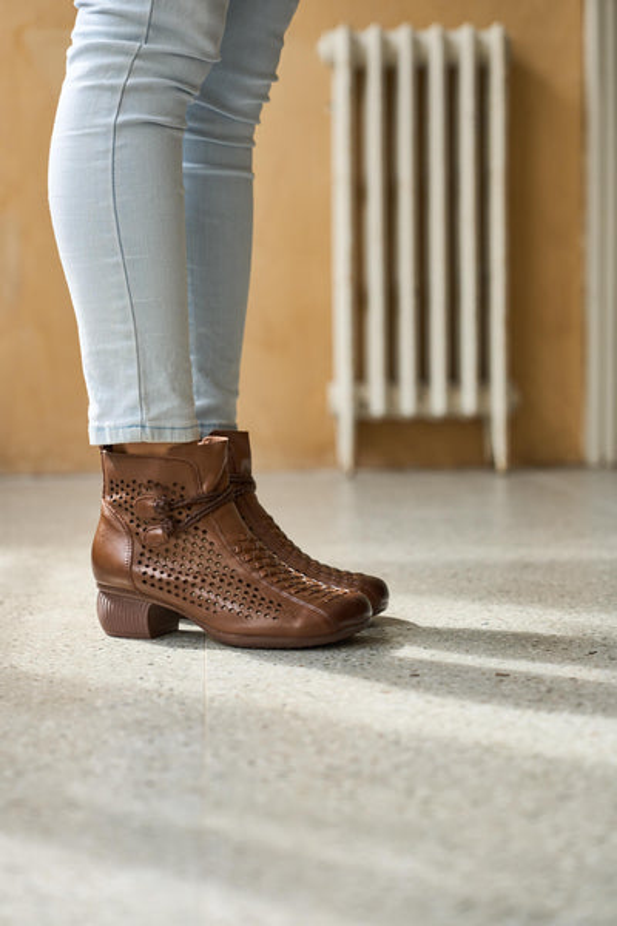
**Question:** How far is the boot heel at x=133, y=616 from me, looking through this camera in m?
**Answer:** 1.45

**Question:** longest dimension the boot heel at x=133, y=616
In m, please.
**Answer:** 0.07

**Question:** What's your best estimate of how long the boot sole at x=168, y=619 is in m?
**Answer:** 0.24

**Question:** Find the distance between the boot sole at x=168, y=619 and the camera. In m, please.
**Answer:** 1.47

